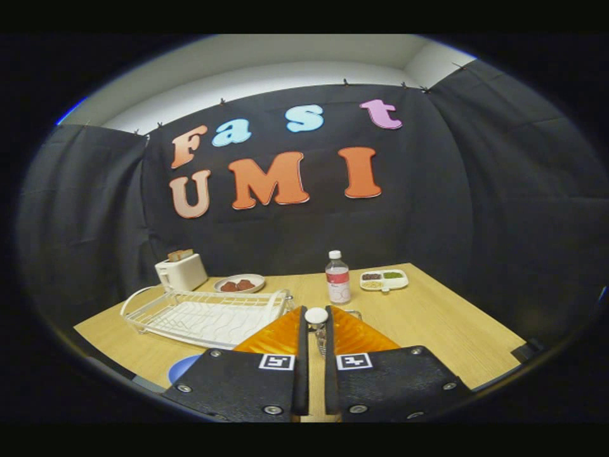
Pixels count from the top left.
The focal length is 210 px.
### Distance of the white toaster from the lens? (Unit: meters) Reply in plain English. Answer can't see it if you can't see it.
About 0.67 m from the camera.

### Point to the white divided tray, then give the depth in meters. Answer can't see it if you can't see it.
384,279, 0.65 m

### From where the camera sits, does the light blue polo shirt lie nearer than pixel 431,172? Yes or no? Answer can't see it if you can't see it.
can't see it

### What's the depth to pixel 429,240? (Unit: meters) Reply in plain English.
Maybe 0.80 m.

